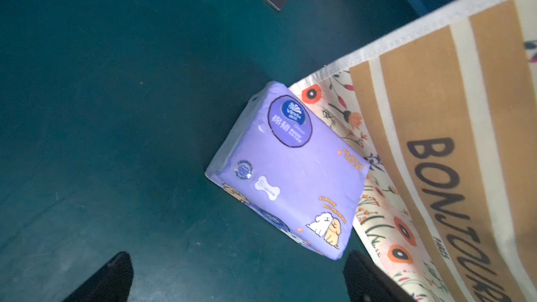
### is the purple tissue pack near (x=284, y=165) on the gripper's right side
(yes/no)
Yes

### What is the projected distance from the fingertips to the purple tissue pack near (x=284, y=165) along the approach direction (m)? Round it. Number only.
0.08

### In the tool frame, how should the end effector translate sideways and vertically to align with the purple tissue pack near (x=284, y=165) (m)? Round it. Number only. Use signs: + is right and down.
[0.04, 0.02]

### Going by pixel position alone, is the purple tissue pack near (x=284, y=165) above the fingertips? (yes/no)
Yes

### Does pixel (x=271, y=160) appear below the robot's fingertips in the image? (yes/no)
No

